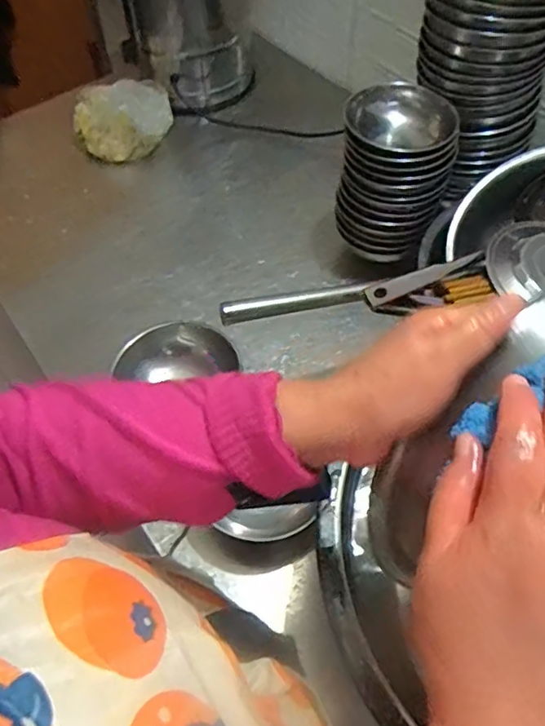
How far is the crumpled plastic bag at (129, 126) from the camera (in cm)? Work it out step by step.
Endpoints: (73, 121), (173, 121)
True span ≈ 18.7 cm
Span in the image = 173 − 73 = 100 px
Focal length ≈ 570 px
Depth = focal length × true span ÷ span in the image = 570 × 18.7 ÷ 100 = 106.6 cm
